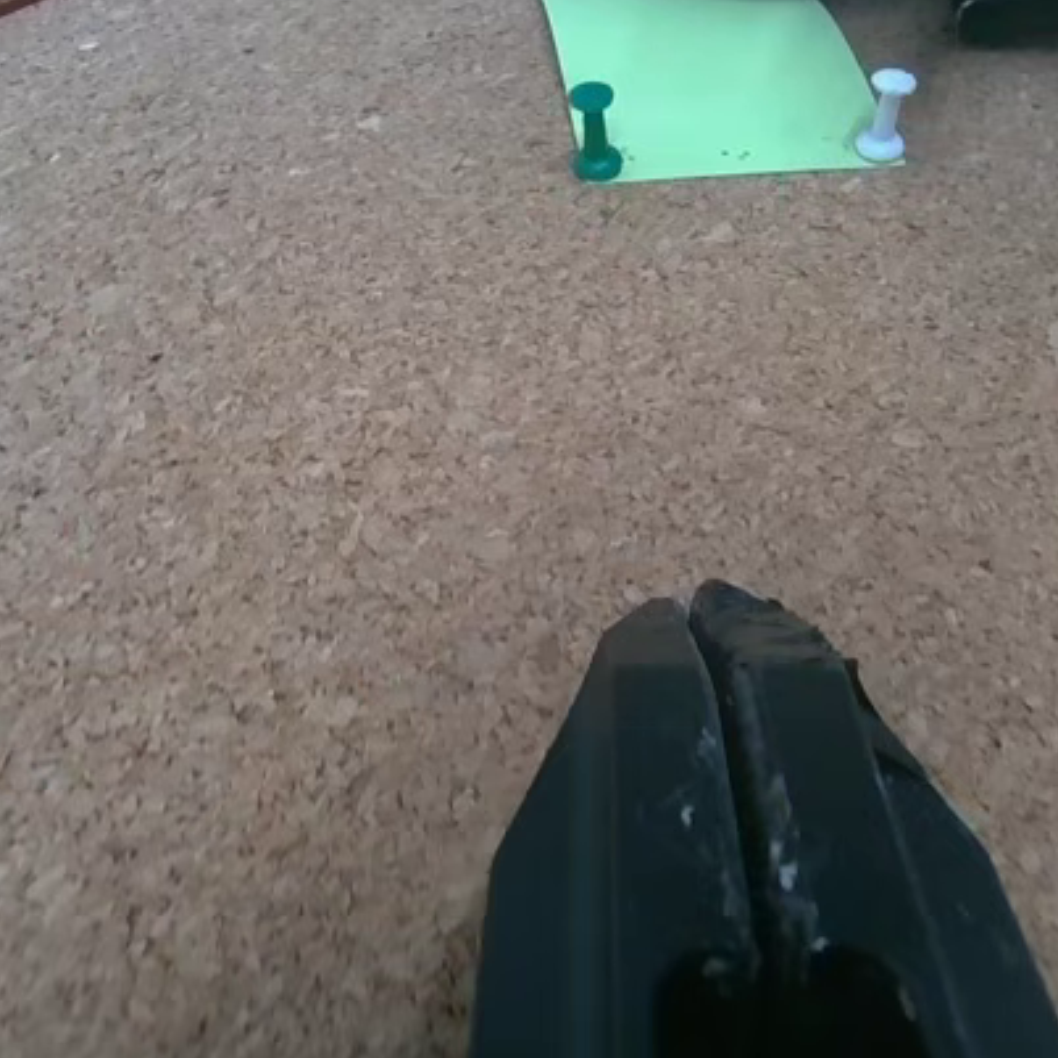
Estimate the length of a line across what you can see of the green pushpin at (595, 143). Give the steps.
True size ≈ 1.4 cm
Edge pixels: (591, 82), (598, 179)
Apparent size = √((598 - 591)² + (179 - 82)²) = 97 px
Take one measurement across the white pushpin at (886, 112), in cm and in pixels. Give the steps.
True size ≈ 1.3 cm
Edge pixels: (878, 160), (894, 70)
Apparent size = √((894 - 878)² + (160 - 70)²) = 91 px
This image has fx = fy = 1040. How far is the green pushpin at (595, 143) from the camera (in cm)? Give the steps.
Distance = focal length × true size / apparent size = 1040 × 1.4 / 97 = 15.0 cm
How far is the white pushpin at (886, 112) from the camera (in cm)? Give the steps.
Distance = focal length × true size / apparent size = 1040 × 1.3 / 91 = 14.9 cm
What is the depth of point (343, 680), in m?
0.10
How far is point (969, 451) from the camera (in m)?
0.12
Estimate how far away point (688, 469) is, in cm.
12.2
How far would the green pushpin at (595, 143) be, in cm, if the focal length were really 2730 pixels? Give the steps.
Distance = focal length × true size / apparent size = 2730 × 1.4 / 97 = 39.4 cm
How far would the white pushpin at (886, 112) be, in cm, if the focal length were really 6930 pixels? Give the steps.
Distance = focal length × true size / apparent size = 6930 × 1.3 / 91 = 99.0 cm
